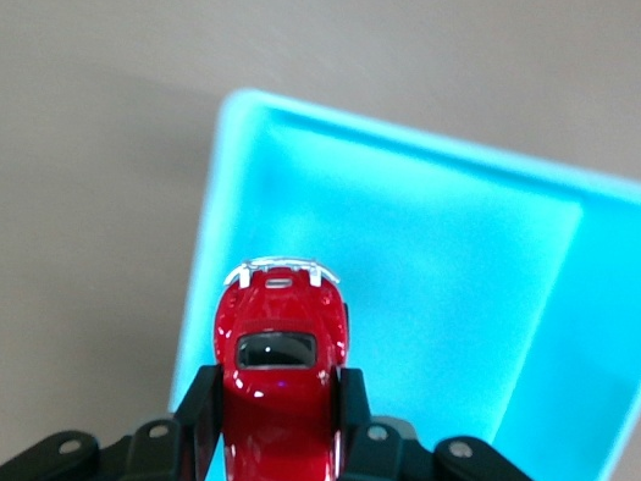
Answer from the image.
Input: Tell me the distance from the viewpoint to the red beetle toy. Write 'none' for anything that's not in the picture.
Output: Approx. 143 millimeters.
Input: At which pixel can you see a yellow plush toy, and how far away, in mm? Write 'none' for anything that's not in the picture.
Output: none
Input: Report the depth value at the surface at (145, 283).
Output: Approx. 344 millimeters.
